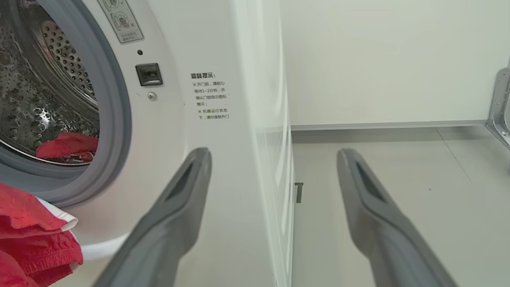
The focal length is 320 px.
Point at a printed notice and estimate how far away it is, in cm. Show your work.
Position in the image: (207, 87)
Edges: (208, 72), (212, 120)
Size in pixels = √((212 - 208)² + (120 - 72)²) = 48 px
Physical size ≈ 4.2 cm
Distance = focal length · physical size / size in pixels = 320 · 4.2 / 48 = 28.0 cm
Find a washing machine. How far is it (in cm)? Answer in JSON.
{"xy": [62, 16], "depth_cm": 26.5}
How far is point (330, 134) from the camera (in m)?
1.07
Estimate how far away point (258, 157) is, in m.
0.30
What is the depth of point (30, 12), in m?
0.62
